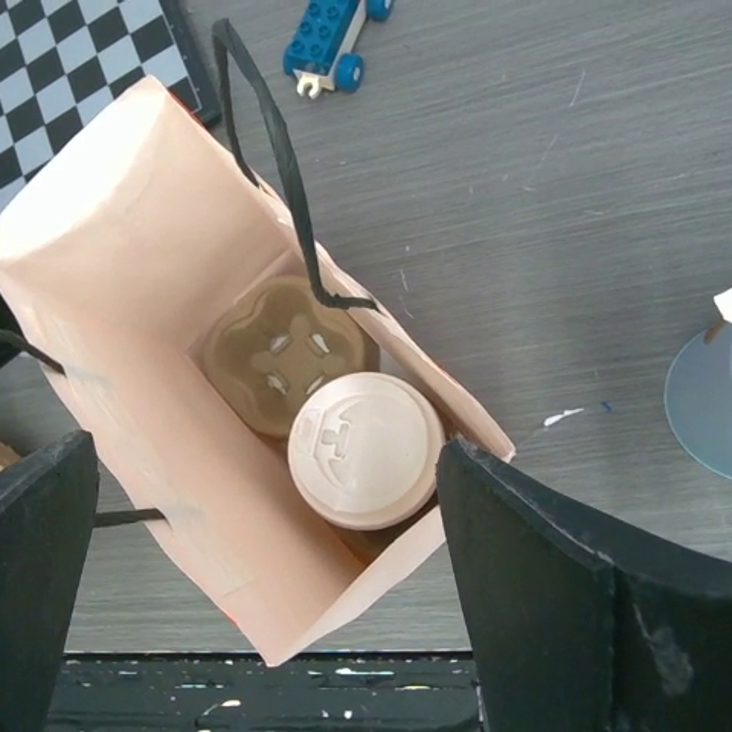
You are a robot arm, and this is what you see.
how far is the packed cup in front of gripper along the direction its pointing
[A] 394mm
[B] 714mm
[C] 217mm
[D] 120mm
[D] 120mm

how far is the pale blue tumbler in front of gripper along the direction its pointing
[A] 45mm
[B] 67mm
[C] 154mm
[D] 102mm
[C] 154mm

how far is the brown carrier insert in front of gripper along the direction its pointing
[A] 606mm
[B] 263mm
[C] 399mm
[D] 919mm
[B] 263mm

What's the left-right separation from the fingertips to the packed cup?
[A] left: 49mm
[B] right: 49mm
[B] right: 49mm

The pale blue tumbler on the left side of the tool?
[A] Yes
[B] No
[B] No

